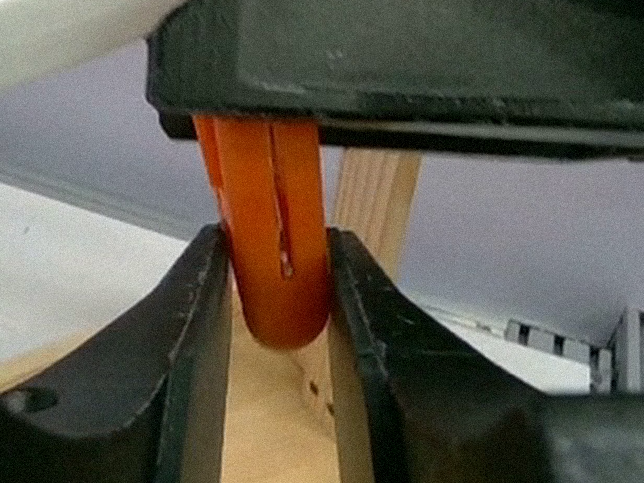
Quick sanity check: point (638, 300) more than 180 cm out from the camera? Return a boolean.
false

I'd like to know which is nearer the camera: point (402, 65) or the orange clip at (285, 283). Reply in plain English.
Point (402, 65) is nearer.

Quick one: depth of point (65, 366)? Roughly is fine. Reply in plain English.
It's about 9 cm away.

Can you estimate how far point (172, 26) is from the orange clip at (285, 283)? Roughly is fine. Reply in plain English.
Around 5 cm.

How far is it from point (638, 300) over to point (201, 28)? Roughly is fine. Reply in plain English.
Looks like 68 cm.

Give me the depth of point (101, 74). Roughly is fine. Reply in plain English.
It's roughly 74 cm from the lens.

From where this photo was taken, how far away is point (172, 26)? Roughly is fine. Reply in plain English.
Maybe 11 cm.

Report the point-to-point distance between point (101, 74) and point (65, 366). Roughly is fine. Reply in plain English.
My estimate is 70 cm.

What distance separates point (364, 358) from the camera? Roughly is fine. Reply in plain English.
Depth: 10 cm.

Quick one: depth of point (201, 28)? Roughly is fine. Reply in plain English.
That's 11 cm.

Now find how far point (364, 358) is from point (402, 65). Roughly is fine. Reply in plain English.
Estimated: 4 cm.

